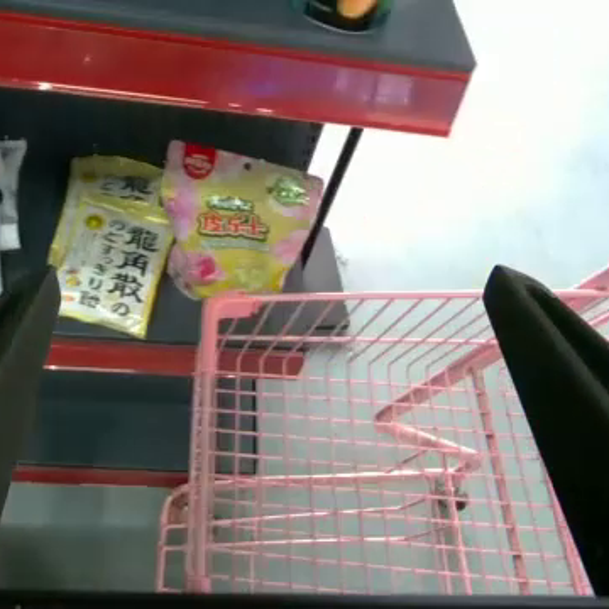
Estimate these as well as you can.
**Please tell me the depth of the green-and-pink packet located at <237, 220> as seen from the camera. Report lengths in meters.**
About 0.625 m from the camera.

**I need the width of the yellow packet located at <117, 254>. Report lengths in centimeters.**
Somewhere near 12.2 cm.

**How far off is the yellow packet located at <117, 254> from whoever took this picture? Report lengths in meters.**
Somewhere near 0.716 m.

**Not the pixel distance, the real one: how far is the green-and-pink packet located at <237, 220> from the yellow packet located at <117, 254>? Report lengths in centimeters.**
approx 18.0 cm

